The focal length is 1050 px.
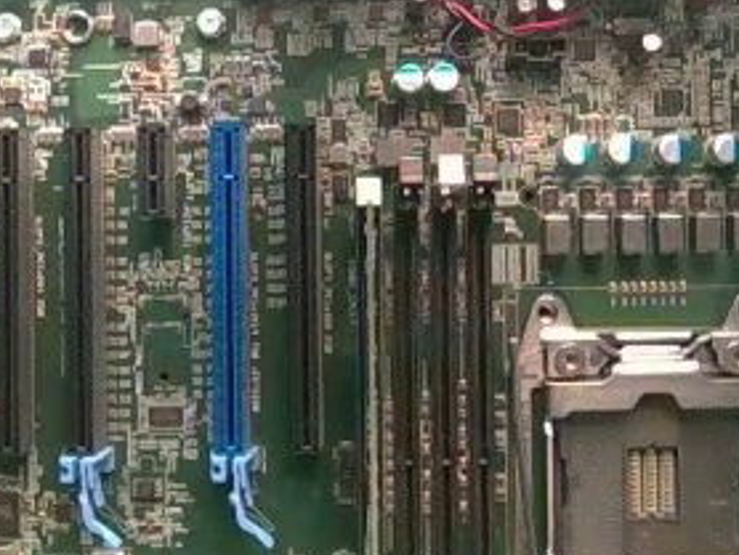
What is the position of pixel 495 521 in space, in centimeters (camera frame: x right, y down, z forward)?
(3.5, 6.8, 30.1)

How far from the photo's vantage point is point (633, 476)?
299mm

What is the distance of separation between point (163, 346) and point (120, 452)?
33 mm

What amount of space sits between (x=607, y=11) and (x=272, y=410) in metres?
0.148

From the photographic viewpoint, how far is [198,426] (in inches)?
11.83

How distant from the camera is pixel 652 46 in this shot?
284mm

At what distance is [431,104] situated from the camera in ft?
0.972

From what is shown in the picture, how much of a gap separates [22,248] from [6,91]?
0.046 m

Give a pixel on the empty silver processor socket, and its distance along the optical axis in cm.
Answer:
(652, 481), 30.0 cm

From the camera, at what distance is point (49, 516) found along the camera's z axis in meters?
0.301

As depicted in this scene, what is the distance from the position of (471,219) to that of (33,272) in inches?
4.93

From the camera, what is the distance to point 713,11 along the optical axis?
11.64 inches

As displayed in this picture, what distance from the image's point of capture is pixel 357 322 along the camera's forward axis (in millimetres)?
298

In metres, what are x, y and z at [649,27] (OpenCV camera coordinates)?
(0.079, -0.071, 0.292)

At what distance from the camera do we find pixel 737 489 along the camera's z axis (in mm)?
300
